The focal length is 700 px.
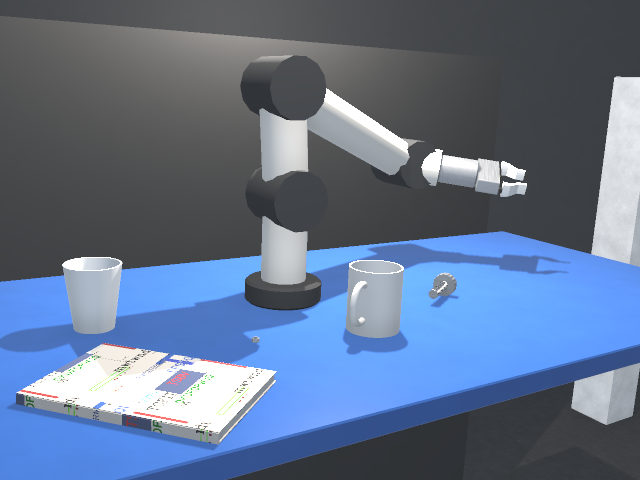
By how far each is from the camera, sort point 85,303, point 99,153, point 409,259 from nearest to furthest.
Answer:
point 85,303, point 99,153, point 409,259

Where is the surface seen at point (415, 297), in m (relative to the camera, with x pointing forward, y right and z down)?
(1.168, 0.160, 0.096)

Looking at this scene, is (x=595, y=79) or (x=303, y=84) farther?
(x=595, y=79)

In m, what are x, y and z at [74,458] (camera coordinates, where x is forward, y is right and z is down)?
(0.629, -0.222, 0.197)

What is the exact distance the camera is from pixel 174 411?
2.297 ft

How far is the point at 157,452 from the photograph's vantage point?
2.117ft

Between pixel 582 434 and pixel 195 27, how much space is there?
2.390 meters

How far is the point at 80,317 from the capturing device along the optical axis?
92.8 centimetres

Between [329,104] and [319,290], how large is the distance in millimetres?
293

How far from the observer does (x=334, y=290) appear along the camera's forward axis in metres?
1.187

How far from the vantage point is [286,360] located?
2.871 feet

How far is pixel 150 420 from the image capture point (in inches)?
26.84

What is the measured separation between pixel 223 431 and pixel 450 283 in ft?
1.958

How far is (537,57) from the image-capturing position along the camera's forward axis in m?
3.499

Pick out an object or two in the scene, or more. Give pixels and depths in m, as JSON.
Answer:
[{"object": "book", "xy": [152, 391], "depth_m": 0.743}, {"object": "bolt", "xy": [443, 285], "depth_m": 1.156}]

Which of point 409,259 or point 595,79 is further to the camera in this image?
point 595,79

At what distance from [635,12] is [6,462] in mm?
3733

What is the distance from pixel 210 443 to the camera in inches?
26.21
